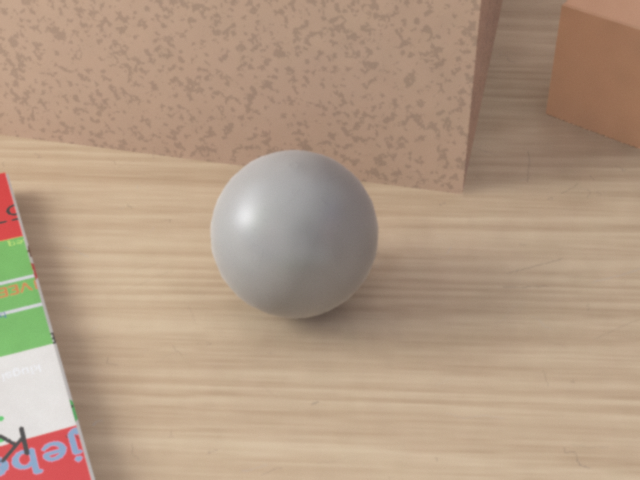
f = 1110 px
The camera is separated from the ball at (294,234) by 347 millimeters.
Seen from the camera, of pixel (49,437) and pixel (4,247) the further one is pixel (4,247).
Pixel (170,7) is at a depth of 416 millimeters.
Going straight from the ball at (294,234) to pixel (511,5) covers 268 millimeters.
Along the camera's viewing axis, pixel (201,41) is 422 millimeters out.
